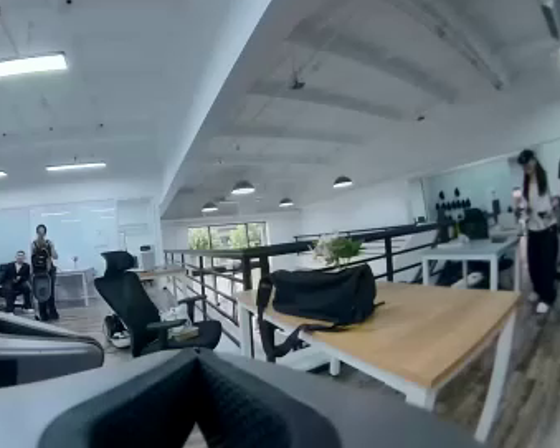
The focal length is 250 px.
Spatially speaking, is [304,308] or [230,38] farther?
[230,38]

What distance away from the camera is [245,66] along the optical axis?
4.715 ft

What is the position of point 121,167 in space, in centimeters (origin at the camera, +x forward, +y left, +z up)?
(481.5, 352.5, 134.8)

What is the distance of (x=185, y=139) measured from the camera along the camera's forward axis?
2.681m

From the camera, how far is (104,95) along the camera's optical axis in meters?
3.075

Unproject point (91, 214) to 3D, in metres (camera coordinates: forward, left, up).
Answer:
(4.428, 4.085, 0.252)

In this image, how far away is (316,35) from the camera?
9.941 feet

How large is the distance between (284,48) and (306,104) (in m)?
1.870

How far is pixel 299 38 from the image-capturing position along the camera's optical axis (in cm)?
303.4

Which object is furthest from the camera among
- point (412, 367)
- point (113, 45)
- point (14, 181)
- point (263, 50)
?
point (14, 181)

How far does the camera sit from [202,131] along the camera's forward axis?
2198mm

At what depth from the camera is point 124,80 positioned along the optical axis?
9.629ft

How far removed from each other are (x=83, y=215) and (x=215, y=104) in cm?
460.2

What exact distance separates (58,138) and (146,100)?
211.7 cm

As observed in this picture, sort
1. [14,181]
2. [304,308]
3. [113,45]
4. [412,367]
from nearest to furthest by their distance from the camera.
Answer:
1. [412,367]
2. [304,308]
3. [113,45]
4. [14,181]

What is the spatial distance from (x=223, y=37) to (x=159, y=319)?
207.2 centimetres

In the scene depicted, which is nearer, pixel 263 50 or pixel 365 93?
pixel 263 50

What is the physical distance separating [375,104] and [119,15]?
16.949 ft

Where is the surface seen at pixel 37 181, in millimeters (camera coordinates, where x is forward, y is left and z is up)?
(3732, 5216, 1041)

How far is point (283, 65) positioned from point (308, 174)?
12.799ft

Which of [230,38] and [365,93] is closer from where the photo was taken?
[230,38]

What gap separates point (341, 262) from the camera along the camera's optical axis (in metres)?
1.266

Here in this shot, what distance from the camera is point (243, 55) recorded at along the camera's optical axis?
1.322 m
